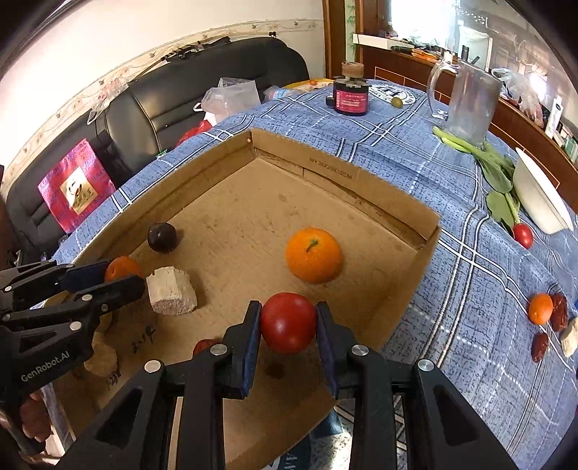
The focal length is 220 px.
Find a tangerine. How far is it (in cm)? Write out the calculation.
Pixel: (314, 255)
Endpoints: (285, 249), (342, 261)
Apparent size = √((342 − 285)² + (261 − 249)²) = 58 px
Actual size ≈ 3.6 cm
Depth = focal length × actual size ÷ apparent size = 220 × 3.6 ÷ 58 = 13.7 cm
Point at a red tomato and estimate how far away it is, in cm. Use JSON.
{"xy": [288, 315], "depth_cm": 10.1}
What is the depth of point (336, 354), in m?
0.074
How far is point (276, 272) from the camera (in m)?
0.156
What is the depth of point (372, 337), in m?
0.110
